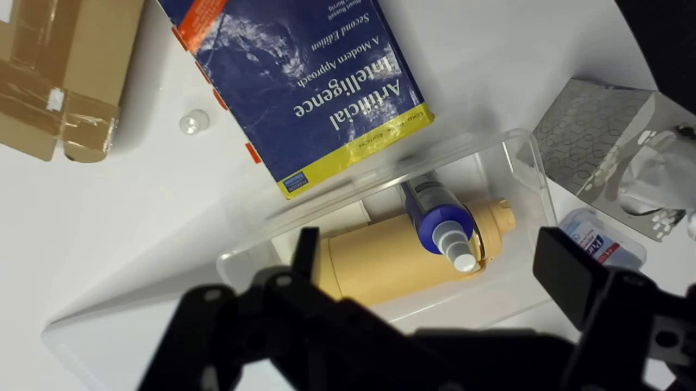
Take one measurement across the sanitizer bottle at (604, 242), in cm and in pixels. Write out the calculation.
True size ≈ 10.9 cm
Opposite edges: (566, 214), (640, 268)
Size in the image = √((640 − 566)² + (268 − 214)²) = 92 px
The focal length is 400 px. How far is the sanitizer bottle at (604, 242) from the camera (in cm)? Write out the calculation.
Depth = focal length × true size ÷ size in the image = 400 × 10.9 ÷ 92 = 47.4 cm
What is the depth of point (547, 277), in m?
0.150
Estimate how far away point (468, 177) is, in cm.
49.2
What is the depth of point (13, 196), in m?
0.469
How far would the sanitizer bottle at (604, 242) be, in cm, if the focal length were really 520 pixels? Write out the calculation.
Depth = focal length × true size ÷ size in the image = 520 × 10.9 ÷ 92 = 61.6 cm
